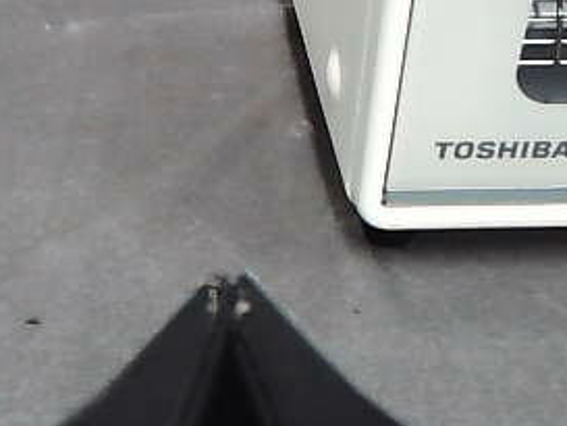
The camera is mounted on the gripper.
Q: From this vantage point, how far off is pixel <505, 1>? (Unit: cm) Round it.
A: 25 cm
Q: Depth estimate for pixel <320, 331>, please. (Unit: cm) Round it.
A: 29 cm
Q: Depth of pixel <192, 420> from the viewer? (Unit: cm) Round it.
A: 9 cm
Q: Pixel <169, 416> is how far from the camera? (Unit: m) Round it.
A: 0.09 m
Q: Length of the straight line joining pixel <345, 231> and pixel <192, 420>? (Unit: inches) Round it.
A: 9 in
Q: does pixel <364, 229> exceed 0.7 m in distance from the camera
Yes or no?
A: no
